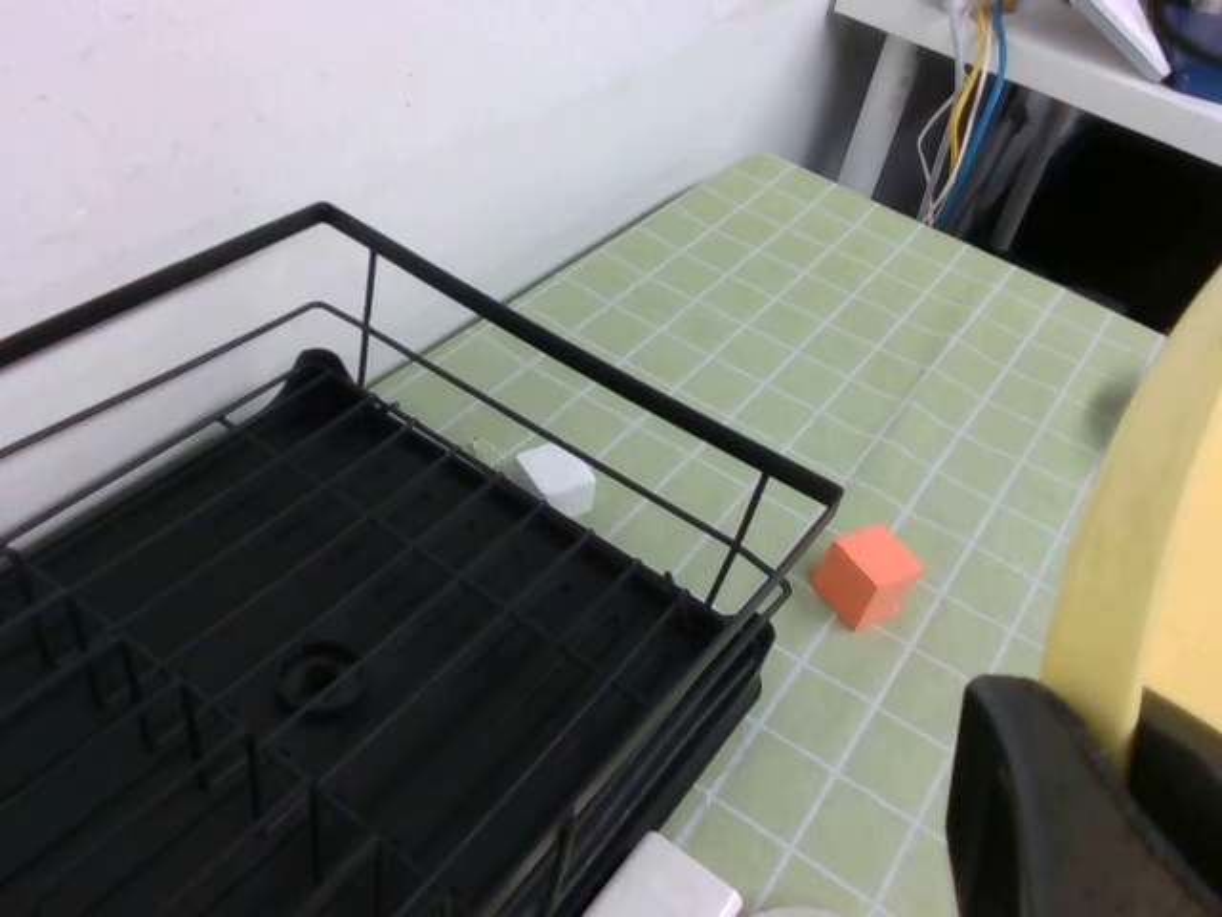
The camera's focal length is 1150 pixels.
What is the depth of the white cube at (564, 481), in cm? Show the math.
Actual size ≈ 4.7 cm
Opposite edges: (521, 453), (593, 500)
Apparent size = √((593 - 521)² + (500 - 453)²) = 86 px
Distance = focal length · actual size / apparent size = 1150 · 4.7 / 86 = 62.8 cm
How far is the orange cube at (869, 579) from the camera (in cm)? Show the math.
Actual size ≈ 5.2 cm
Opposite edges: (833, 541), (898, 609)
Apparent size = √((898 - 833)² + (609 - 541)²) = 94 px
Distance = focal length · actual size / apparent size = 1150 · 5.2 / 94 = 63.6 cm
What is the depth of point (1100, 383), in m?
0.810
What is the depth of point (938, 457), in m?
0.725
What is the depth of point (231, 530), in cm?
56.4
